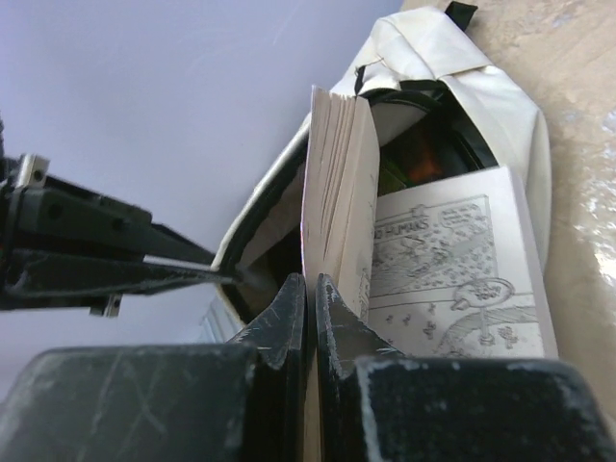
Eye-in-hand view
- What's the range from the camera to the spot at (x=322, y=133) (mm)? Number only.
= 180
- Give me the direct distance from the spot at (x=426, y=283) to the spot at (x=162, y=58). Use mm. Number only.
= 427
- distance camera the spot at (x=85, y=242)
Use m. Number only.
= 0.200
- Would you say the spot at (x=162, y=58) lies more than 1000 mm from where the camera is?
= No.
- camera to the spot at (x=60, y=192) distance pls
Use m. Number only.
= 0.189
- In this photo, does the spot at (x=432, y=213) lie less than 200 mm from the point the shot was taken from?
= No.
